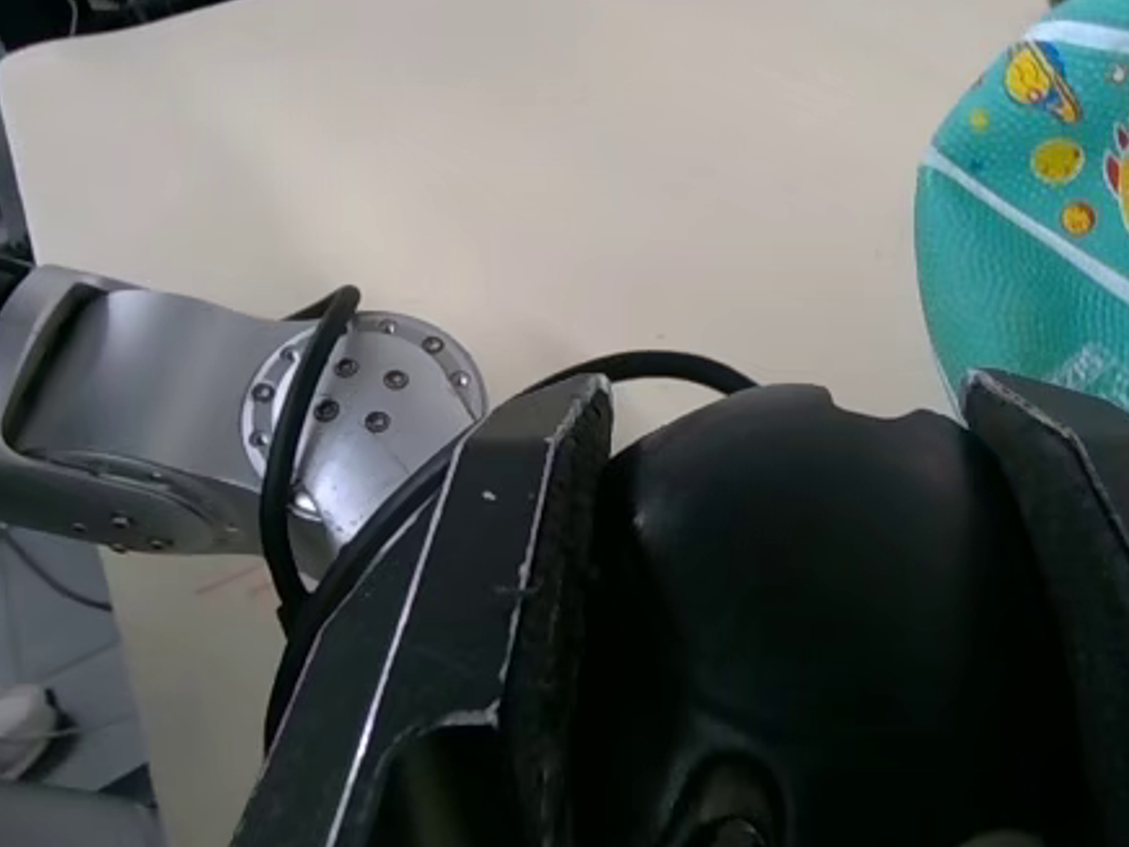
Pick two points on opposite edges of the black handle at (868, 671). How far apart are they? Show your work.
Real span ≈ 3.5 cm
Endpoints: (586, 664), (1065, 677)
Span in pixels = √((1065 − 586)² + (677 − 664)²) = 479 px
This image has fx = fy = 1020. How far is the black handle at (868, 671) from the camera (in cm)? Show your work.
Distance from the camera = focal length × real span / span in pixels = 1020 × 3.5 / 479 = 7.5 cm
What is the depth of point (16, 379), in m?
0.220
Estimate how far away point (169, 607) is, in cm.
30.6
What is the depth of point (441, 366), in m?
0.254
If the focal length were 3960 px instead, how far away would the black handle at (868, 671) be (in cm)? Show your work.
Distance from the camera = focal length × real span / span in pixels = 3960 × 3.5 / 479 = 28.9 cm
